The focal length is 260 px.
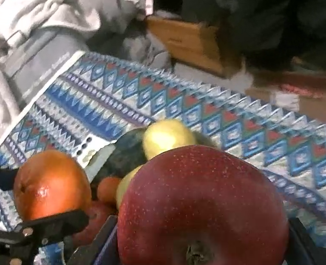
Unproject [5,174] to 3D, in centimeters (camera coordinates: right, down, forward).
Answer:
(-13.7, 3.2, 19.6)

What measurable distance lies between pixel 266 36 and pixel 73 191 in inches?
19.15

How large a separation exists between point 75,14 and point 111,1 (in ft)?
0.69

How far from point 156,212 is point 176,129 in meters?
0.22

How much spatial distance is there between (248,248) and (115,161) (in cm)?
35.2

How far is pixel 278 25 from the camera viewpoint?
47.4 cm

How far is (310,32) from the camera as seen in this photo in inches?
19.68

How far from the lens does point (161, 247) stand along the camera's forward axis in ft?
0.28

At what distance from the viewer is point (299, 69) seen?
71.5cm

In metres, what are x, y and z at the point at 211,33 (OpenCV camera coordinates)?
(0.143, -0.314, 0.777)

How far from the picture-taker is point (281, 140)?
1.056 feet

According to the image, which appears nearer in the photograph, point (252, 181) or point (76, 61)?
point (252, 181)

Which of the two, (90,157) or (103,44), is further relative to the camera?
(103,44)

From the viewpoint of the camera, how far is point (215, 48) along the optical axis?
0.82 metres

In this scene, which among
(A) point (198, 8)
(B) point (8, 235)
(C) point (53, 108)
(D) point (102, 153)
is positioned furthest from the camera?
(A) point (198, 8)

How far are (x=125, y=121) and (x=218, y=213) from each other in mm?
392

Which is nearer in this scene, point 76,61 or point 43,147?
point 43,147

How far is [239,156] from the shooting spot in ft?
1.12

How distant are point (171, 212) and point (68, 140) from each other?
1.457ft

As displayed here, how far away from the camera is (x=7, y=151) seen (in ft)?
1.72

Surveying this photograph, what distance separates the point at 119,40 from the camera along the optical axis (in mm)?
899

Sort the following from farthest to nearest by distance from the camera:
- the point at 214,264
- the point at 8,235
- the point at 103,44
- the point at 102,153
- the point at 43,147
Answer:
1. the point at 103,44
2. the point at 43,147
3. the point at 102,153
4. the point at 8,235
5. the point at 214,264

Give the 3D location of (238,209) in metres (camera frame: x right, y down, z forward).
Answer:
(0.026, 0.027, 0.085)
